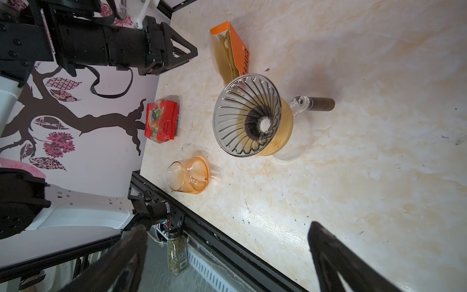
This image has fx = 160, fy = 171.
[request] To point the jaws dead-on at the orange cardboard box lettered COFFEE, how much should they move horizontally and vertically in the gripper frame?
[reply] 0.011m right, then 0.088m up
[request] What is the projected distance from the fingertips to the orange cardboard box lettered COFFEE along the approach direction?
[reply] 0.367m
